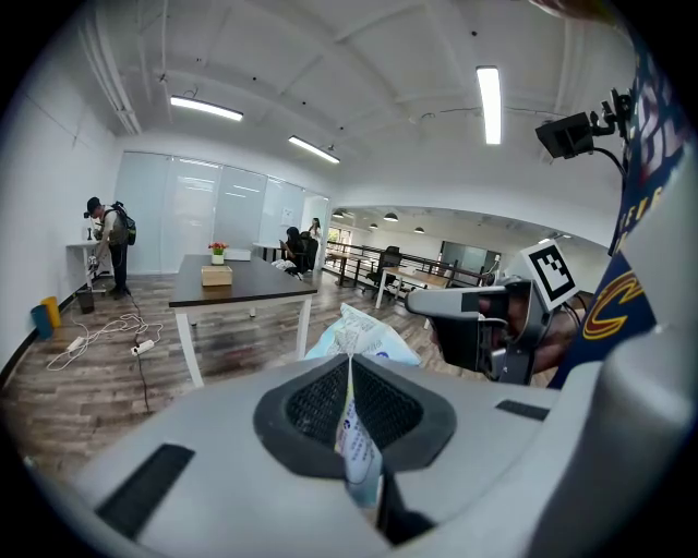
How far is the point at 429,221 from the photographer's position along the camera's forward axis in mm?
4591

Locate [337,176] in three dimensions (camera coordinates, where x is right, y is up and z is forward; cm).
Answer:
(-35.3, 316.6, 470.2)

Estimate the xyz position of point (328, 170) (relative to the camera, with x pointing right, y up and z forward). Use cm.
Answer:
(-59.7, 318.0, 441.9)

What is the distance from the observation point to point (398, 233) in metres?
5.166

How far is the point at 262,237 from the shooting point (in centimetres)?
362.0

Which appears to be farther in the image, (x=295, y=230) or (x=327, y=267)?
(x=327, y=267)

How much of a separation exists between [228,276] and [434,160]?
4.174 meters

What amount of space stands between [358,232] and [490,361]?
19.156 feet

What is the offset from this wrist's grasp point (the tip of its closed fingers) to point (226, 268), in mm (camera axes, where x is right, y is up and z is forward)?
(-727, 99, 728)

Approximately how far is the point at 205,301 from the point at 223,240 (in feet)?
10.856

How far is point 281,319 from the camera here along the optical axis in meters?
1.927

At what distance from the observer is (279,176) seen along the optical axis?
11.437 feet

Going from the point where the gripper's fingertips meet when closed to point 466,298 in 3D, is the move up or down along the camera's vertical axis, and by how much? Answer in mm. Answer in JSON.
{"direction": "up", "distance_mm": 31}

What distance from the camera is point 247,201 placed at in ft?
10.271

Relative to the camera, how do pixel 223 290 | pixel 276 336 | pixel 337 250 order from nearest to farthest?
1. pixel 223 290
2. pixel 276 336
3. pixel 337 250

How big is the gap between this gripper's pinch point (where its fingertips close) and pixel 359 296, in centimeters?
324.7

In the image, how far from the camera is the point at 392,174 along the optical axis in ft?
11.919

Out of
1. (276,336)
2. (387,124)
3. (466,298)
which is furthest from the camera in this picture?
(387,124)

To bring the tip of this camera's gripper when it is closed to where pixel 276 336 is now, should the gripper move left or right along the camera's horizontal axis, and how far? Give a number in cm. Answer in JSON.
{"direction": "left", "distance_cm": 76.7}

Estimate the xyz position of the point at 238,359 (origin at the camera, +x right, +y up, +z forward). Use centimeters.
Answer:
(-93.1, -70.0, 115.1)

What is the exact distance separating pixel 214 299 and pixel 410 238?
17.103ft

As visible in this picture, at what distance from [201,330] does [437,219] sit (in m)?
5.636

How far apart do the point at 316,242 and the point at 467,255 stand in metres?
4.048

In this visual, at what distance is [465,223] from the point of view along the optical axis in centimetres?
390.5

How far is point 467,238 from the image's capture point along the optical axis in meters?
3.935

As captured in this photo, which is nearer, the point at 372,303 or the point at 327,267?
the point at 372,303

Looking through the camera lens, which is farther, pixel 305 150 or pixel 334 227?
pixel 334 227
